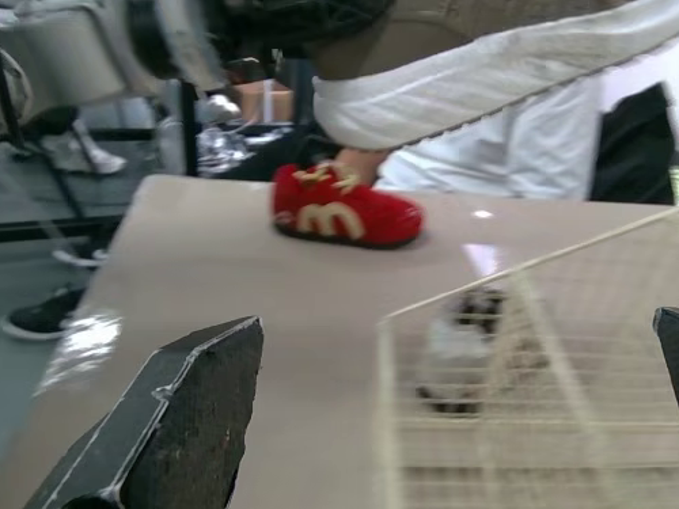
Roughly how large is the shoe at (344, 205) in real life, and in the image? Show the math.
Actual size ~ 14.7 cm
Opposite edges: (273, 195), (422, 216)
Size in the image = sqrt((422 - 273)**2 + (216 - 195)**2) = 150 px
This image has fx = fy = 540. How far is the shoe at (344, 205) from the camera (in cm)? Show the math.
Distance from the camera = focal length * actual size / size in the image = 540 * 14.7 / 150 = 52.9 cm
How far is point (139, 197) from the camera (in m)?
0.54
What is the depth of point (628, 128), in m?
0.85
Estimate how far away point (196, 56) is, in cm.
29.9
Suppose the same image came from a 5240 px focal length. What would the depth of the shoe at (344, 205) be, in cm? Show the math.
Distance from the camera = focal length * actual size / size in the image = 5240 * 14.7 / 150 = 513.5 cm
